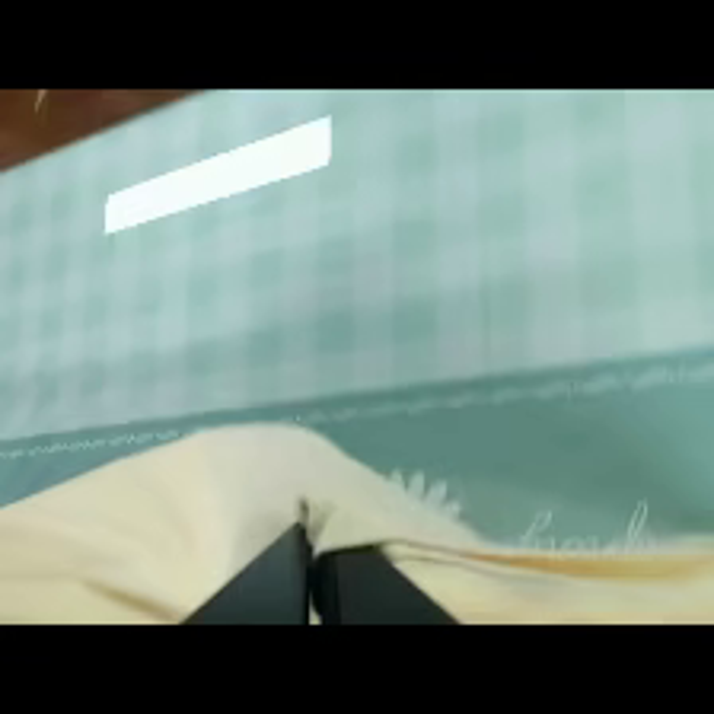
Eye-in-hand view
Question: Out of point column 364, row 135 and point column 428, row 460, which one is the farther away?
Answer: point column 364, row 135

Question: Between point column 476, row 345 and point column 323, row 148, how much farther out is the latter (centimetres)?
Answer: 11.1

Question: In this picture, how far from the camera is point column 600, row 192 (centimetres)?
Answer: 54.9

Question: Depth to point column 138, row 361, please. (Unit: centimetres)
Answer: 76.3

